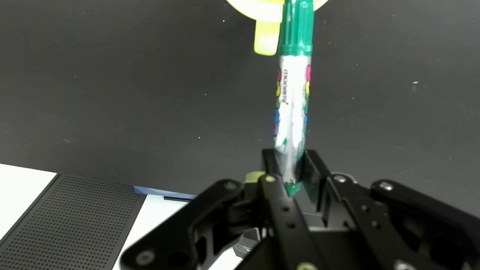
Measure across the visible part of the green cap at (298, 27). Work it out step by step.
Real span: about 1.8 cm
Opposite edges: (280, 27), (313, 28)
Span in the image = sqrt((313 - 280)^2 + (28 - 27)^2) = 33 px
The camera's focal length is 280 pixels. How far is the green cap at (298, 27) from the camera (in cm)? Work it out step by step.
Depth = focal length * real span / span in the image = 280 * 1.8 / 33 = 15.3 cm
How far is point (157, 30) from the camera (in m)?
0.290
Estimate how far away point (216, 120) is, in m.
0.355
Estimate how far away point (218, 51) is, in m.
0.296
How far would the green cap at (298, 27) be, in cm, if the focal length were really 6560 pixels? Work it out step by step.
Depth = focal length * real span / span in the image = 6560 * 1.8 / 33 = 357.8 cm
